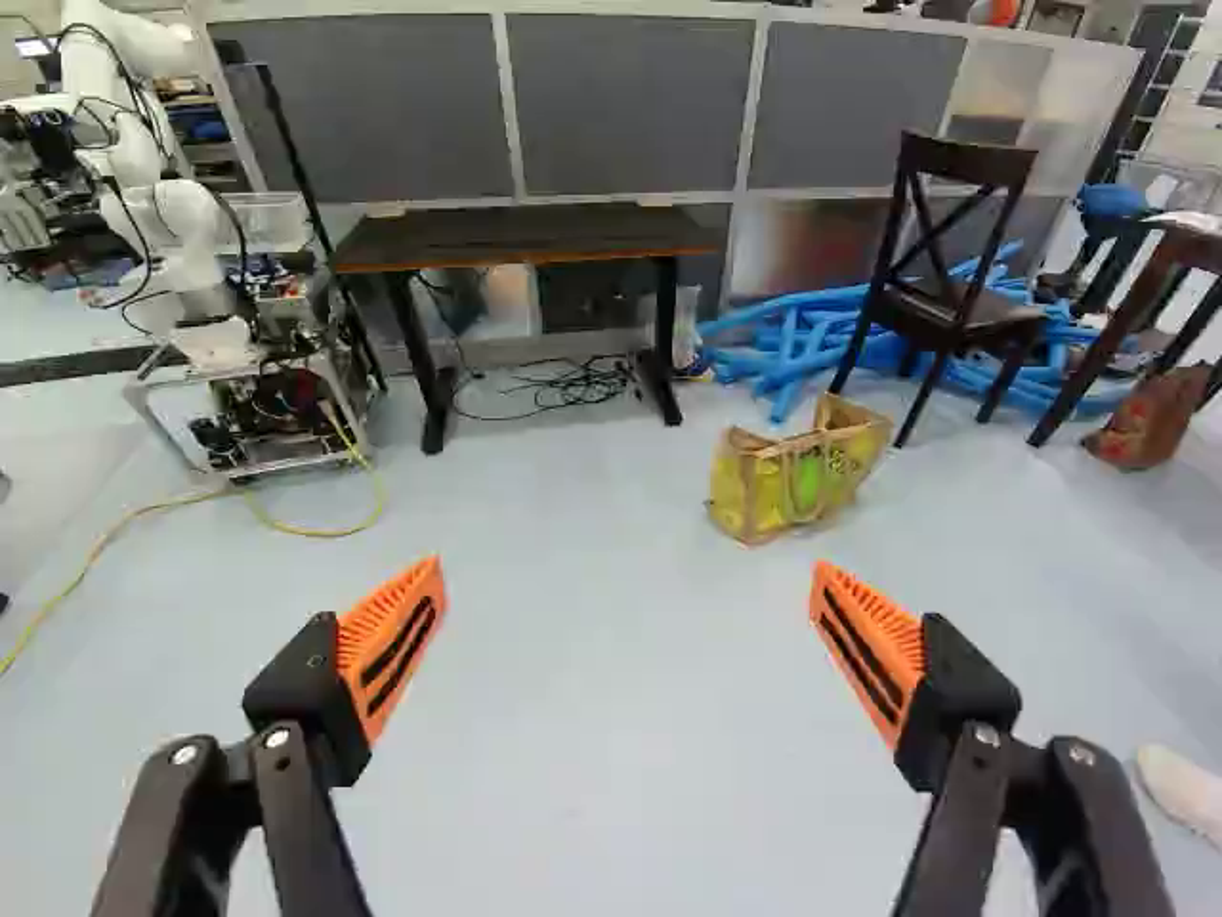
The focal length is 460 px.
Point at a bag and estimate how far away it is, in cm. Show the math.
Location: (799, 474)
Edge pixels: (709, 498), (891, 433)
Size in pixels = sqrt((891 - 709)**2 + (498 - 433)**2) = 193 px
True size ~ 54.1 cm
Depth = focal length * true size / size in pixels = 460 * 54.1 / 193 = 128.9 cm
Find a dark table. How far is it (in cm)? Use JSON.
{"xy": [518, 237], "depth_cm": 138.0}
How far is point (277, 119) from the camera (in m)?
1.196
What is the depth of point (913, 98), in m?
1.777
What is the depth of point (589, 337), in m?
2.116
